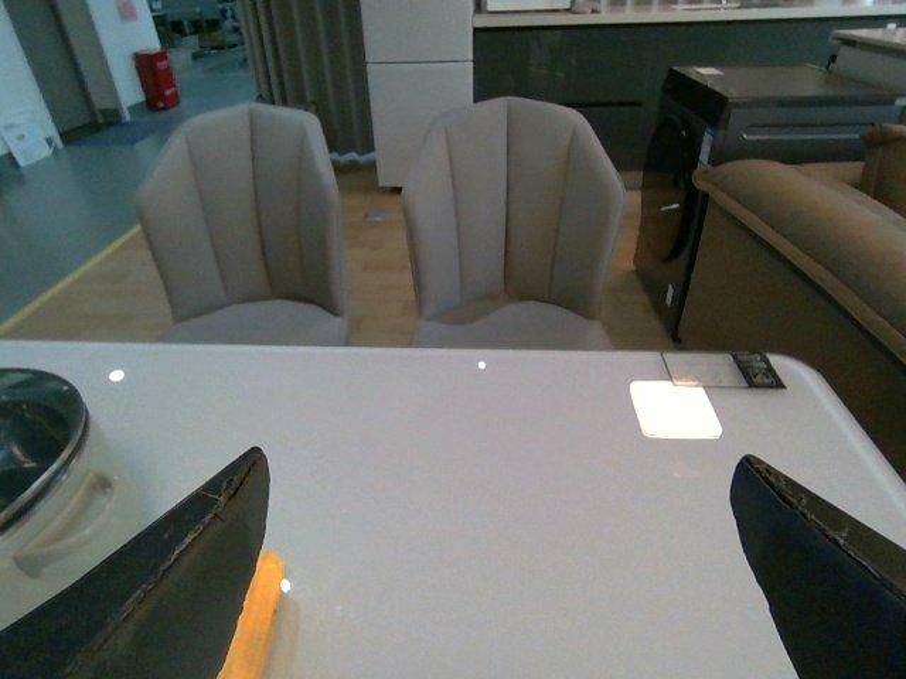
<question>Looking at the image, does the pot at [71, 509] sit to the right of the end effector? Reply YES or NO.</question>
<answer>NO.</answer>
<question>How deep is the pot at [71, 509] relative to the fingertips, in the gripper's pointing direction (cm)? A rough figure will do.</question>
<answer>About 19 centimetres.</answer>
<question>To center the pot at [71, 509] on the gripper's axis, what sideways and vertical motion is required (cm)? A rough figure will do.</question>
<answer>Left 26 centimetres, down 21 centimetres.</answer>
